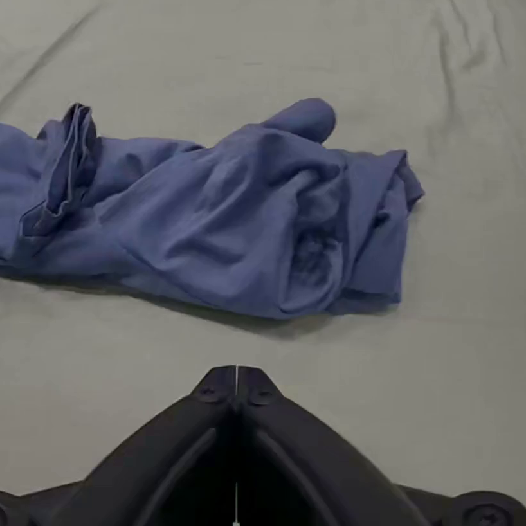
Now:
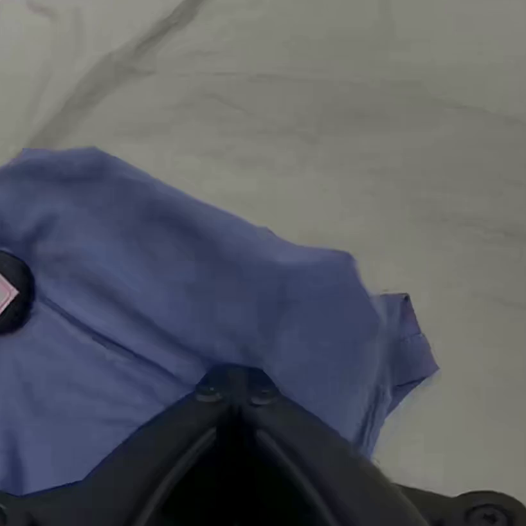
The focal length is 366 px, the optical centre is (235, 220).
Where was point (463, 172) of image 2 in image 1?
[250, 94]
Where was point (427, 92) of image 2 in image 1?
[235, 58]
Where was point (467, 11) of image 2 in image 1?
[278, 4]
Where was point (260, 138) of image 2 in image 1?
[132, 97]
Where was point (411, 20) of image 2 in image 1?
[234, 17]
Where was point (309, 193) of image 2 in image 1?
[158, 119]
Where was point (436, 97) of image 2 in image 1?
[240, 59]
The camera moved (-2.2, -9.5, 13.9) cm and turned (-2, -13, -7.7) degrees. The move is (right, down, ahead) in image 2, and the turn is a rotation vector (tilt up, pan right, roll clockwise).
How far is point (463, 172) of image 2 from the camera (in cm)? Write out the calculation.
Same point in image 1: (250, 94)
Lens distortion: too large to triangulate
Estimated depth ≈ 17.6 cm
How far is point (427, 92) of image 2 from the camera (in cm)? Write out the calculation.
Same point in image 1: (235, 58)
Lens distortion: too large to triangulate
Estimated depth ≈ 21.2 cm
